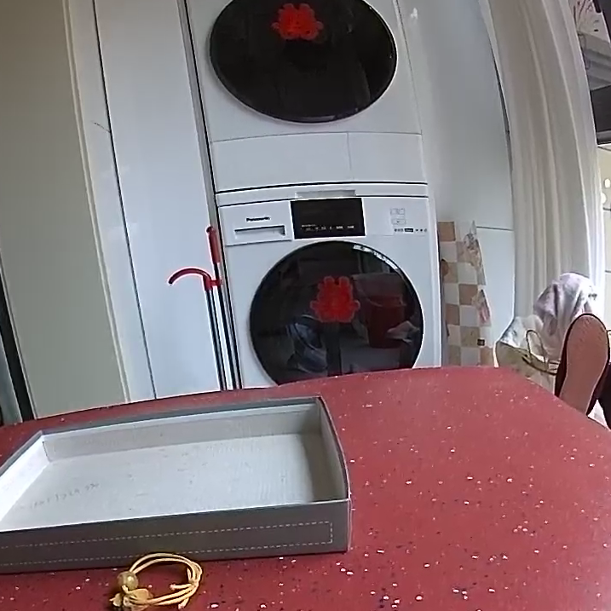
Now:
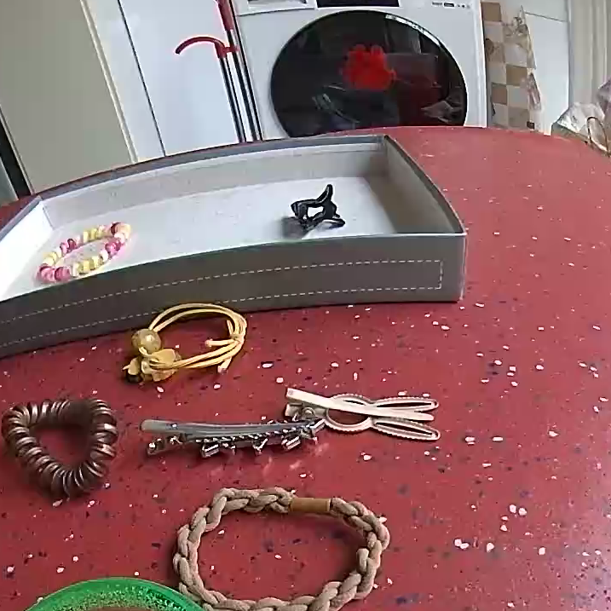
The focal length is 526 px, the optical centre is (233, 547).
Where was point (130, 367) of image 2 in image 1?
[115, 600]
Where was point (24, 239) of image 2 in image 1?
[27, 468]
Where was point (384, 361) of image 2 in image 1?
[299, 603]
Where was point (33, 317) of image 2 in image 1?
[41, 547]
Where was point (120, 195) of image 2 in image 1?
[105, 440]
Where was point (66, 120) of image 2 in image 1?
[68, 339]
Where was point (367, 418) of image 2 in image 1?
out of view
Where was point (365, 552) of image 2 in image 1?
out of view
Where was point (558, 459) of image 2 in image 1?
out of view
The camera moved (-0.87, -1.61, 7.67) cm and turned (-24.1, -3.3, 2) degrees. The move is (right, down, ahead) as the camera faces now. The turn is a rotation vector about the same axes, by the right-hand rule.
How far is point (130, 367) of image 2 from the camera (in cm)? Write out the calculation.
Same point in image 1: (115, 600)
Lens distortion: too large to triangulate
Depth by eye ≈ 21.5 cm
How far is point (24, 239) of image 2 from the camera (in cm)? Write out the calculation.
Same point in image 1: (27, 468)
Lens distortion: too large to triangulate
Depth by eye ≈ 33.4 cm
